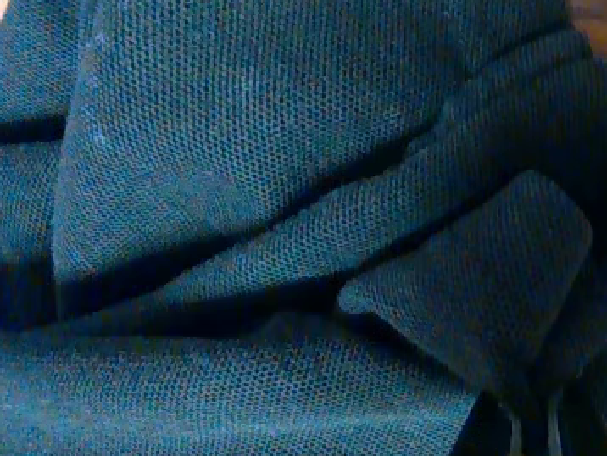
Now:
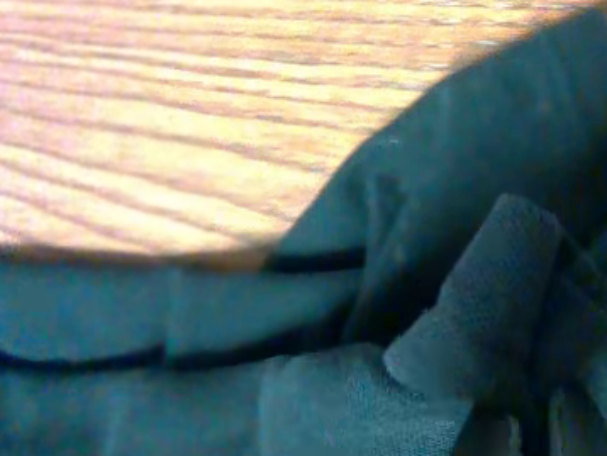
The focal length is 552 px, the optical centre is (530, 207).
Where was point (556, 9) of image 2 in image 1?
out of view
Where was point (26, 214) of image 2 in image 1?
out of view
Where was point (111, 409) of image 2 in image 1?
out of view
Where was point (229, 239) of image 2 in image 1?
out of view
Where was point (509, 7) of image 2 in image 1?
out of view
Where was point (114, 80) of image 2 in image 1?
out of view
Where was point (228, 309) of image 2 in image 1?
out of view
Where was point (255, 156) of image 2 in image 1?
out of view
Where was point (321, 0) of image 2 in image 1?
out of view
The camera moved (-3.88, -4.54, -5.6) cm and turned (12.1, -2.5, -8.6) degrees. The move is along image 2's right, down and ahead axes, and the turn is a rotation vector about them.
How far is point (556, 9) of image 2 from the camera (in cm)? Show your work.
Match in image 1: out of view, so can't triangulate
Estimated depth ≈ 16.1 cm
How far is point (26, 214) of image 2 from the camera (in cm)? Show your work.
Match in image 1: out of view, so can't triangulate
Estimated depth ≈ 21.6 cm
